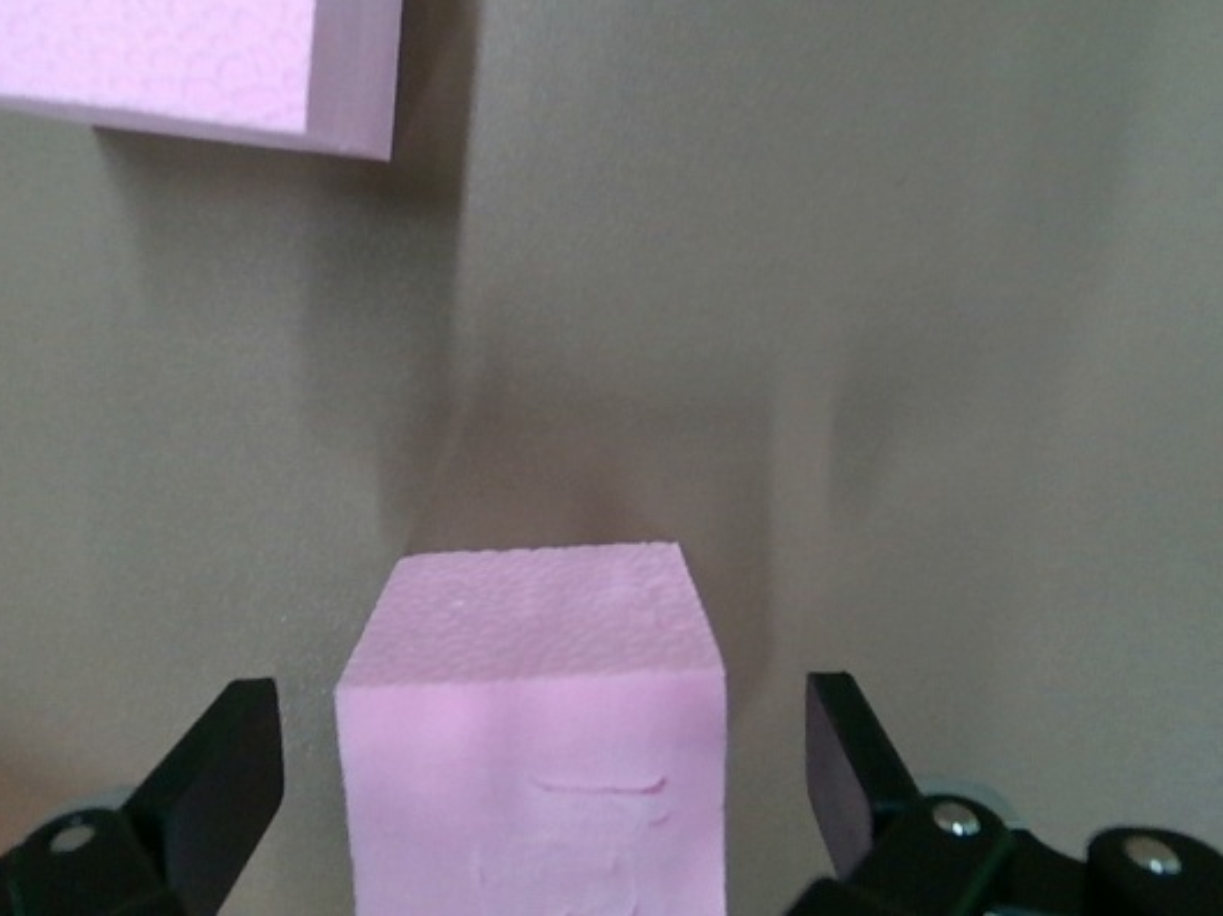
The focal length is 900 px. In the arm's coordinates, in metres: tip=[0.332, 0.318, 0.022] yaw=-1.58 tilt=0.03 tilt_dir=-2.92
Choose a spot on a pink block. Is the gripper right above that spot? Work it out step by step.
Pink block: at (534, 732)
Spot straight below the gripper: (544, 690)
Error right in the picture ≈ 0.001 m
Error up in the picture ≈ 0.016 m (measured parallel to the ground, though from here the point appears below the landing spot)
Picture right, in the arm's axes = (cos(yaw), sin(yaw)) = (cos(-1.58), sin(-1.58)) = (-0.009, -1.000)
Picture up, in the arm's axes = (-sin(yaw), cos(yaw)) = (1.000, -0.009)
Move = error right * picture right + error up * picture up = 0.001 * (-0.009, -1.000) + 0.016 * (1.000, -0.009) = (0.016, -0.001) m
Goal = tip + move = (0.332, 0.318) + (0.016, -0.001) = (0.348, 0.317) m
Distance to move = sqrt(0.016^2 + (-0.001)^2) = 0.016 m
Lined up (within 0.02 m)? 0.016 < 0.02, so yes
